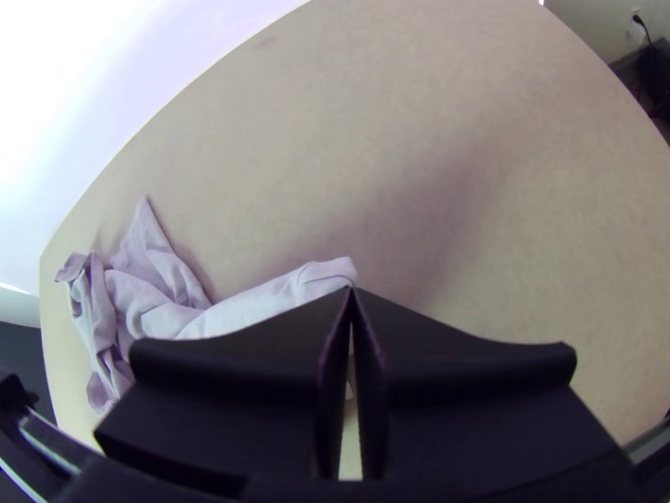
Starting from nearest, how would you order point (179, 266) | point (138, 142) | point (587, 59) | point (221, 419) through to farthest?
point (221, 419) < point (587, 59) < point (179, 266) < point (138, 142)

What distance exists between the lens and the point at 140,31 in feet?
1.043

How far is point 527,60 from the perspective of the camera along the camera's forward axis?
0.701 feet

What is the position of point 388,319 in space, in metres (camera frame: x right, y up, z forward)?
(0.012, -0.016, 0.071)

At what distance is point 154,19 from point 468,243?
48.8 centimetres

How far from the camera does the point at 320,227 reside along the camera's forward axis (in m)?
0.271

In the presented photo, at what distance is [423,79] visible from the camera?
254 mm

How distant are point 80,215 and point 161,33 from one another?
0.416 metres

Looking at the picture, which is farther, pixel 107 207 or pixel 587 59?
pixel 107 207

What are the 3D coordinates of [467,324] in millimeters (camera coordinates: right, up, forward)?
(93, -54, 210)

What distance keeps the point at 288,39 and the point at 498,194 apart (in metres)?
0.319

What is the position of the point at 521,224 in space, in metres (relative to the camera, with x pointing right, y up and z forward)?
(0.135, 0.016, 0.204)

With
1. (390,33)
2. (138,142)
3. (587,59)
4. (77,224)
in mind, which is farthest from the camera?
(77,224)

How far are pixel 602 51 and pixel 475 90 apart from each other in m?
0.976

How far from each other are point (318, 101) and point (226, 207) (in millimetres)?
145

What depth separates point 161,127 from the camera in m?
0.421

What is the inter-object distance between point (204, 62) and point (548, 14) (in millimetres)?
478

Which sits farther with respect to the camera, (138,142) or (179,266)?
(138,142)

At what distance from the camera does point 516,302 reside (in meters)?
0.198

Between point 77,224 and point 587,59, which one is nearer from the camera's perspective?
point 587,59

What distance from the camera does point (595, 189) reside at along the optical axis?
0.592 feet

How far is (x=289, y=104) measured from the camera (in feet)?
1.027

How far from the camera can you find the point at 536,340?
187mm
